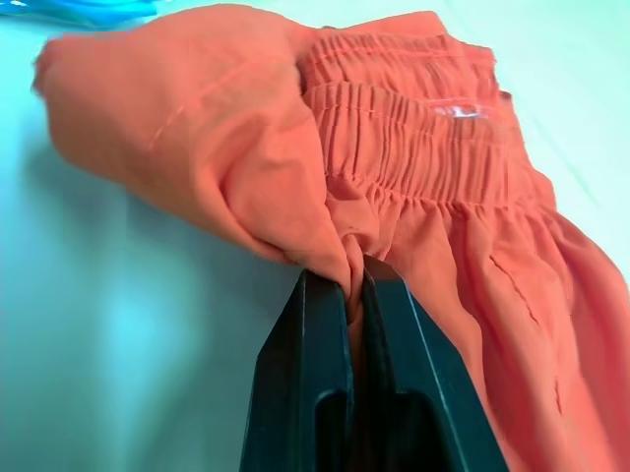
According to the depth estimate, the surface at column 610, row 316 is 12 cm from the camera.
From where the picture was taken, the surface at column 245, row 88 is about 8 cm away.
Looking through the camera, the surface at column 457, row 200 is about 12 cm away.
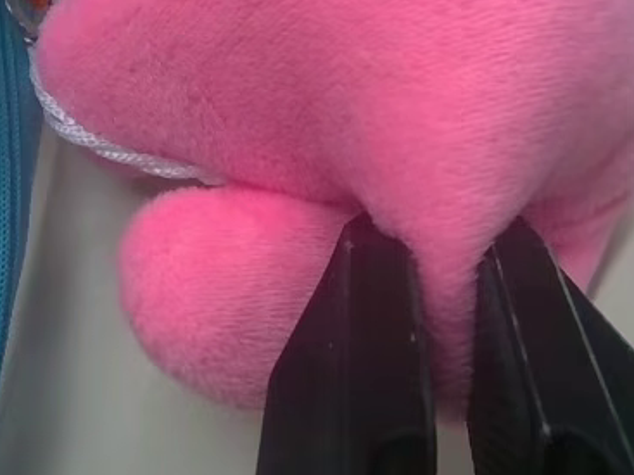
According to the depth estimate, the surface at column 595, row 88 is 8 cm from the camera.
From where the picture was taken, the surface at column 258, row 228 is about 10 cm away.
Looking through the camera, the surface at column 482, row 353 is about 7 cm away.
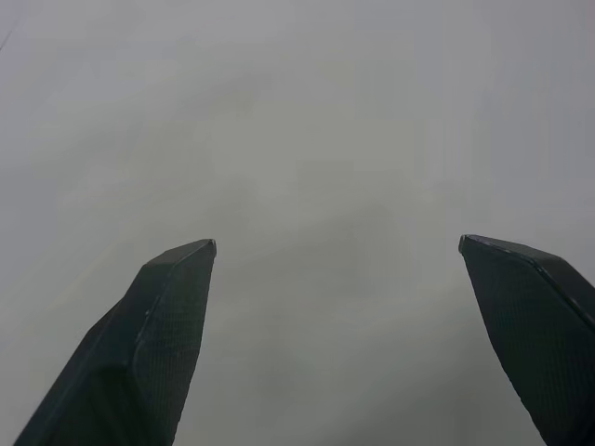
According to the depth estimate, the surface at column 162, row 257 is 8 cm from the camera.
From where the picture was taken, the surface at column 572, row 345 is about 6 cm away.
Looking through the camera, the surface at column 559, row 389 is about 6 cm away.
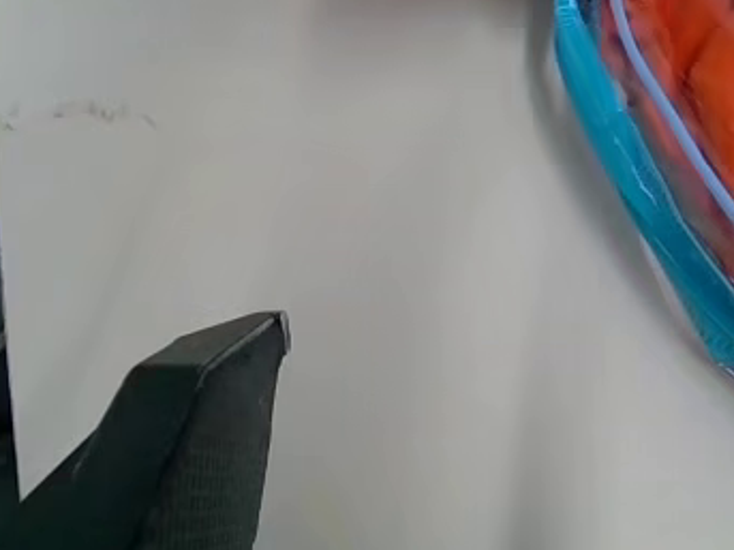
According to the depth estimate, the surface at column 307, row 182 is 24 cm from the camera.
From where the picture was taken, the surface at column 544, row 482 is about 18 cm away.
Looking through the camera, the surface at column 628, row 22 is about 25 cm away.
